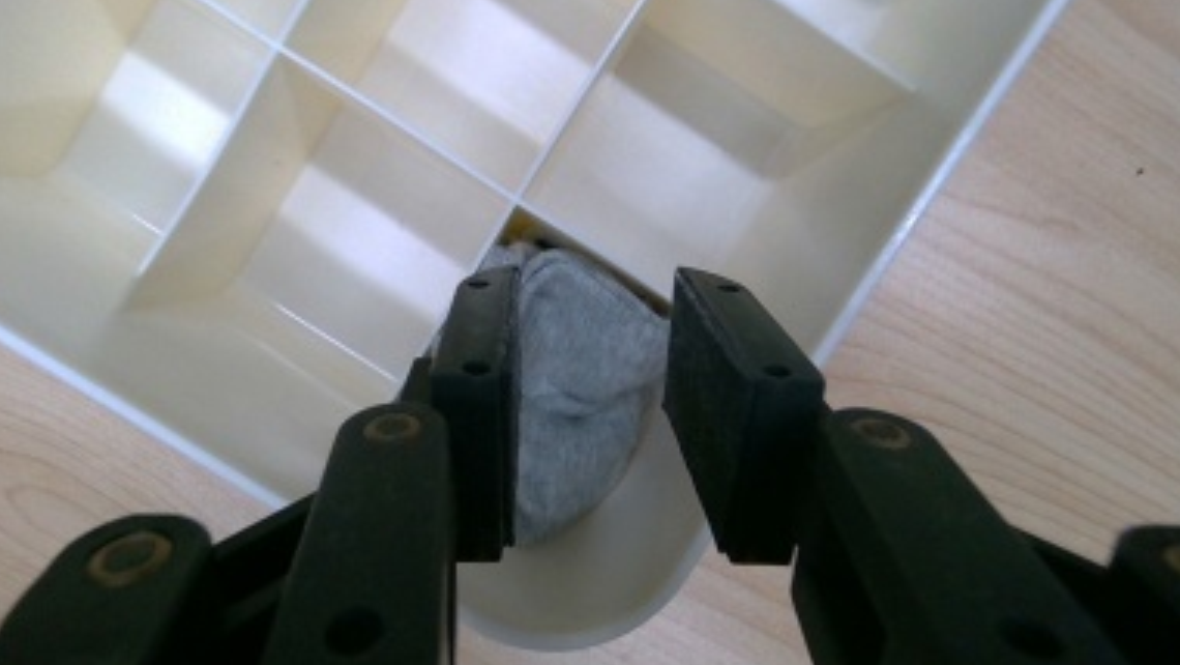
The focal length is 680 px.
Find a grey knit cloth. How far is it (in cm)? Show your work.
Position in the image: (591, 337)
Endpoints: (571, 255), (599, 499)
Apparent size = √((599 - 571)² + (499 - 255)²) = 246 px
True size ≈ 5.6 cm
Distance from the camera = focal length × true size / apparent size = 680 × 5.6 / 246 = 15.5 cm
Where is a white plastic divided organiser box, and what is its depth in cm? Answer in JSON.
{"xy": [184, 243], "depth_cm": 14.6}
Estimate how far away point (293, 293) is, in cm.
18.6
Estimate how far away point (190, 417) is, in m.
0.119
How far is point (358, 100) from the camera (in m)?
0.144
